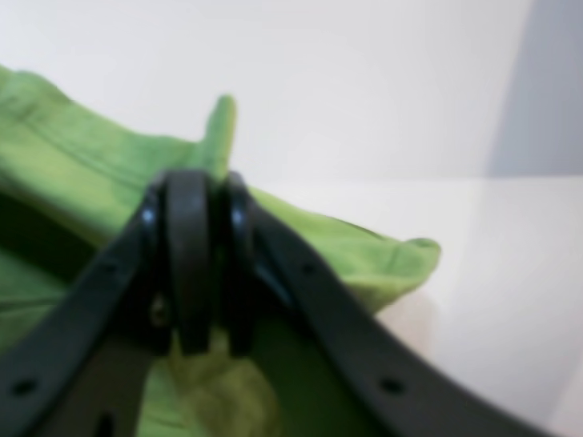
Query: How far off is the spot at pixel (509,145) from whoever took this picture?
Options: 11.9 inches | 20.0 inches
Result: 11.9 inches
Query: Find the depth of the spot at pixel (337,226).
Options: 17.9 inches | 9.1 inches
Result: 9.1 inches
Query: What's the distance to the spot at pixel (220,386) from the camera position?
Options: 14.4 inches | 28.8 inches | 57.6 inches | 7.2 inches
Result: 7.2 inches
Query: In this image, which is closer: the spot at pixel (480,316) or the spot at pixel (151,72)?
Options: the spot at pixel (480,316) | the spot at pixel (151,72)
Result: the spot at pixel (151,72)
